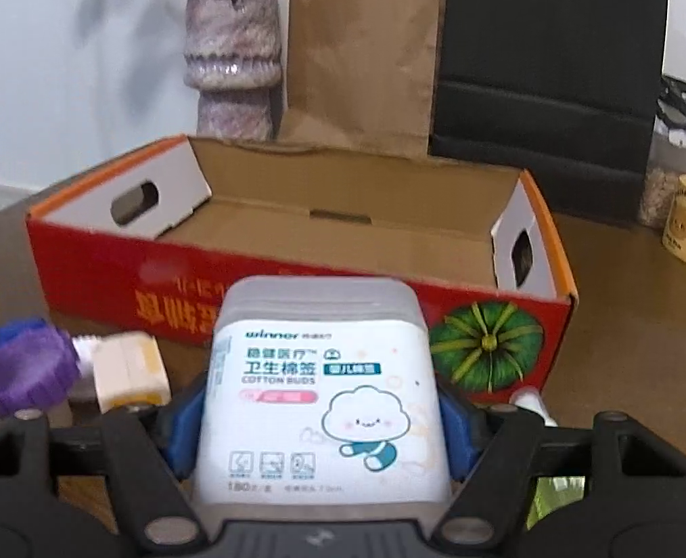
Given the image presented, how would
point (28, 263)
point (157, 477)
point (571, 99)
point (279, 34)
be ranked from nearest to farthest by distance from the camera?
1. point (157, 477)
2. point (28, 263)
3. point (571, 99)
4. point (279, 34)

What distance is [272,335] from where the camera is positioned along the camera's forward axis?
0.13 meters

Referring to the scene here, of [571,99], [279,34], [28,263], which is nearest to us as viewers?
[28,263]

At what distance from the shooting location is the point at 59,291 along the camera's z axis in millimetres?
308

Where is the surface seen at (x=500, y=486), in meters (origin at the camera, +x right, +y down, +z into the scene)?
(0.024, 0.031, 0.069)

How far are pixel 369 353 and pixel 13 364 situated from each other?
185 mm

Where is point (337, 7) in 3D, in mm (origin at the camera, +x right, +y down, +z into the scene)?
(-5, -354, 591)

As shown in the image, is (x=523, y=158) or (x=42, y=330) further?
(x=523, y=158)

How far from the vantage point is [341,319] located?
0.14 metres

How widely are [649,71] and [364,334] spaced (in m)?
0.53

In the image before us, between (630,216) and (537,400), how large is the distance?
40.1 cm

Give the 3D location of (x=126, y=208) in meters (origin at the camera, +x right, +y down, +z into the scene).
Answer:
(-0.178, -0.057, 0.384)

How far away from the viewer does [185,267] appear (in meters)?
0.27

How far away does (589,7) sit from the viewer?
1.473ft

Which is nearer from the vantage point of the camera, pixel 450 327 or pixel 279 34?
pixel 450 327

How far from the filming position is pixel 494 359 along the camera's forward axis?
255 mm

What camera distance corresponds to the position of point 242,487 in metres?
0.10

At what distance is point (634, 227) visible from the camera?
1.767ft

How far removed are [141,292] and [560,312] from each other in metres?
0.23

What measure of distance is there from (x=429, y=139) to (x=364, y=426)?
54.7cm

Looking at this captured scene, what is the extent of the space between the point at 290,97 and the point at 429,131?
0.679 ft

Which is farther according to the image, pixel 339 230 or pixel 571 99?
pixel 571 99

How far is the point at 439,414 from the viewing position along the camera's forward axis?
0.12 meters
